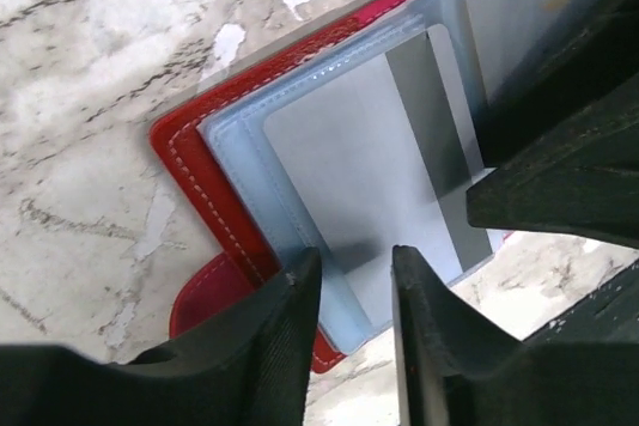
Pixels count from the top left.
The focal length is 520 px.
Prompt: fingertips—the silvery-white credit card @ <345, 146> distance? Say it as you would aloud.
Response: Three centimetres.

